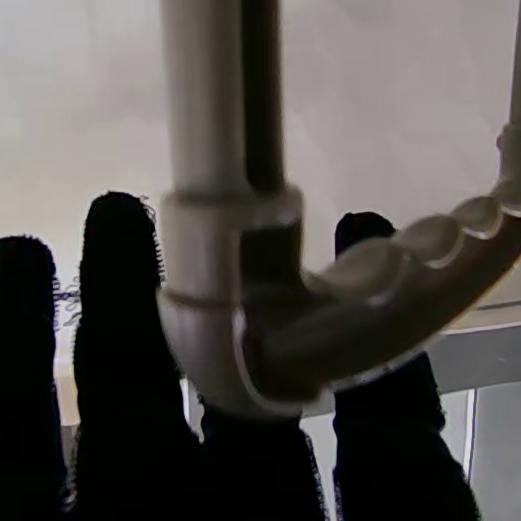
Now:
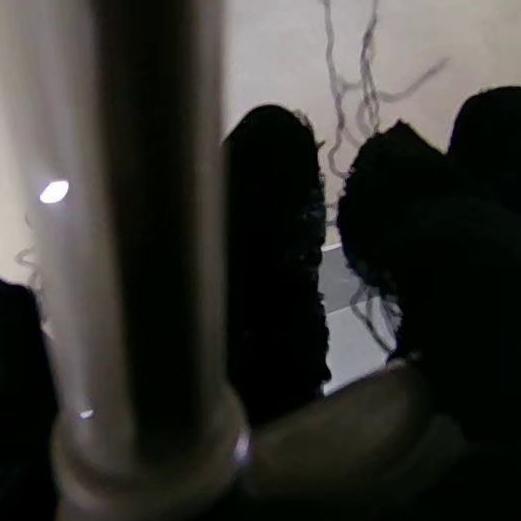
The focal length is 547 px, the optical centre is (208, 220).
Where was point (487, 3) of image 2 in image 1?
out of view
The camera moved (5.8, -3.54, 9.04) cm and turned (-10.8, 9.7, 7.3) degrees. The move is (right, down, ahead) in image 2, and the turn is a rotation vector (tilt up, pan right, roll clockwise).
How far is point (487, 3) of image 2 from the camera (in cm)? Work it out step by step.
Match in image 1: out of view, so can't triangulate
Estimated depth: about 31.1 cm
